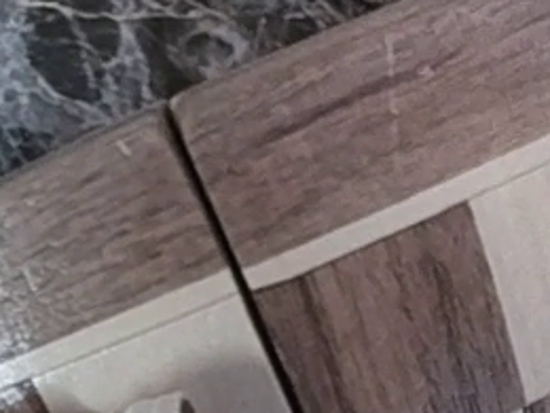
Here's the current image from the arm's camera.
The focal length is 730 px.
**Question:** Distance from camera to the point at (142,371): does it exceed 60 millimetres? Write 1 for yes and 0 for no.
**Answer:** 1

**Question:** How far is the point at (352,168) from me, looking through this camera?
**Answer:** about 85 millimetres

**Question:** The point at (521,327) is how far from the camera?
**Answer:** about 92 millimetres

